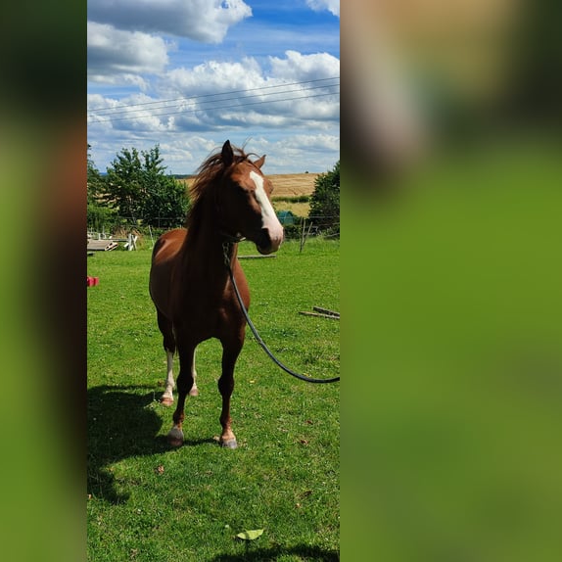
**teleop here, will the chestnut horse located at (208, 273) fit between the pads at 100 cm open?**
Yes

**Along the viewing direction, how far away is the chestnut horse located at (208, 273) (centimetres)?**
379 cm.

